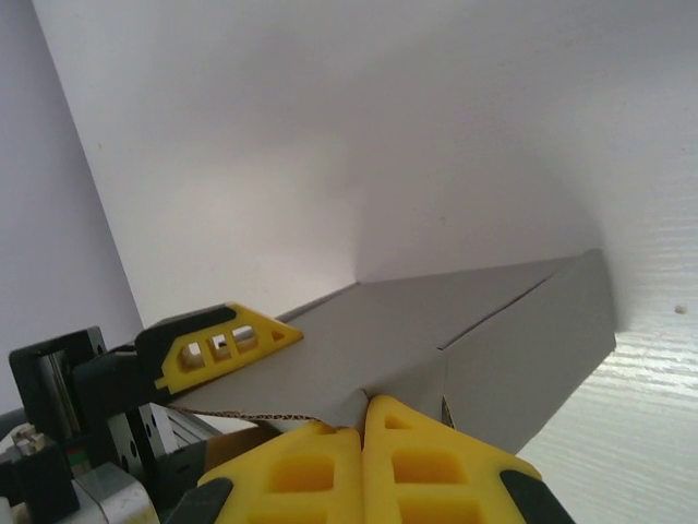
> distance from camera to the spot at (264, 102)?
29 centimetres
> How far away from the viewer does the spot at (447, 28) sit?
19 centimetres
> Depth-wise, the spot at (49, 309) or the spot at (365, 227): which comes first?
the spot at (365, 227)
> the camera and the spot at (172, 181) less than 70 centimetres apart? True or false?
true
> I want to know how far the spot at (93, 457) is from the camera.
15 centimetres
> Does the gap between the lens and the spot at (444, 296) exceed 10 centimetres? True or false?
true
